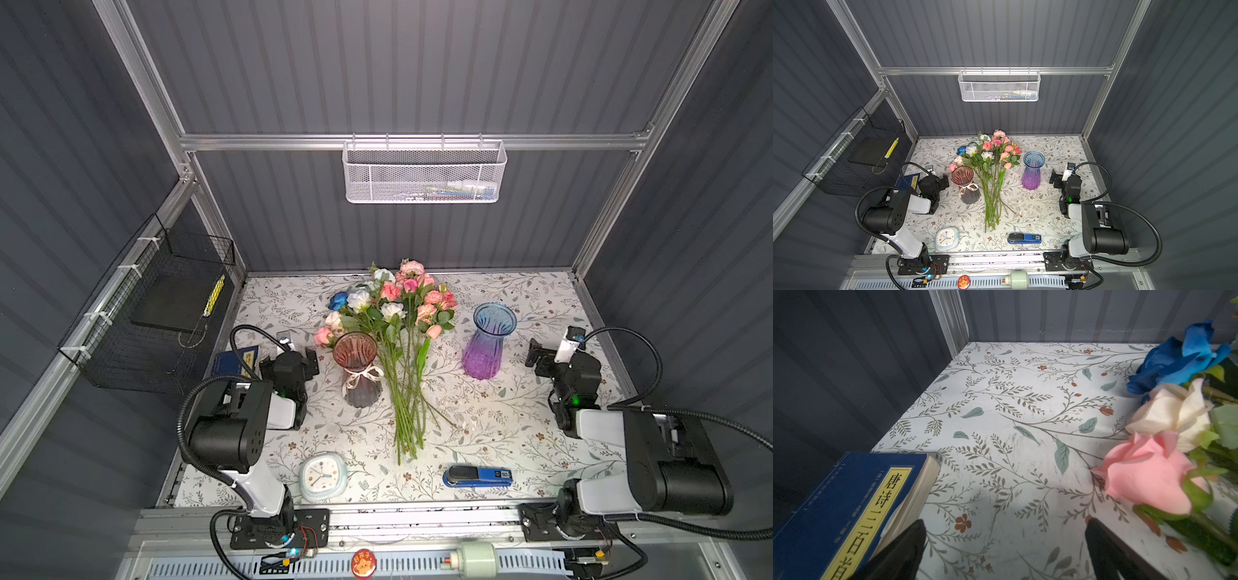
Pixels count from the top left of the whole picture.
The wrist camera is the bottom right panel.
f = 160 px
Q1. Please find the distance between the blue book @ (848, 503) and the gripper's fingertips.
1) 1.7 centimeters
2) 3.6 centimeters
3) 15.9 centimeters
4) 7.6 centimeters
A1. 3

